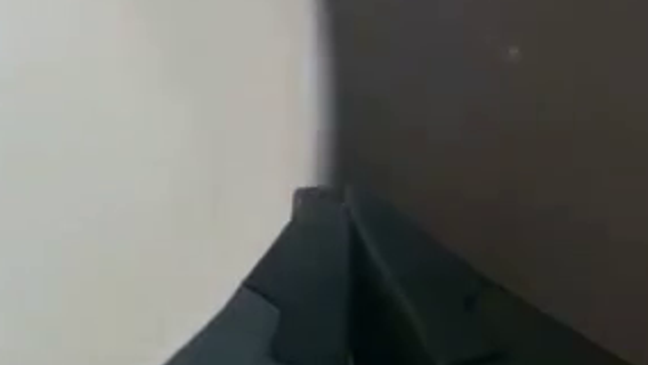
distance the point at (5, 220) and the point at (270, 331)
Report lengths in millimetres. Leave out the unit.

117

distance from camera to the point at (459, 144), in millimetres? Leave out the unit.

149

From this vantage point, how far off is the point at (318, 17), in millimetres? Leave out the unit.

155

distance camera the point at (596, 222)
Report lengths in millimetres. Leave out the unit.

142

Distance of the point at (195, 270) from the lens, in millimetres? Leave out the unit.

153

